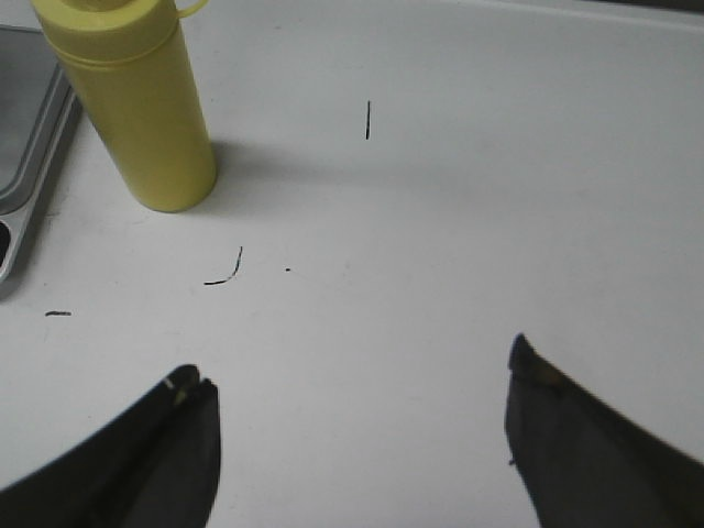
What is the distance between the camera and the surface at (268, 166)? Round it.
About 41 centimetres.
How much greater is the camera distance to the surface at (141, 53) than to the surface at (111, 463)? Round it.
The surface at (141, 53) sits 18 centimetres further back.
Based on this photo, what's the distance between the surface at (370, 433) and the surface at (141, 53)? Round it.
Looks like 25 centimetres.
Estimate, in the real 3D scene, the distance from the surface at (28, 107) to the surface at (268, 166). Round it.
approx 17 centimetres
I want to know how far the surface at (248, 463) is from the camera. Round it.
It's 32 centimetres away.
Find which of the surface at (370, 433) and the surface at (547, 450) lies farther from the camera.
The surface at (370, 433) is more distant.
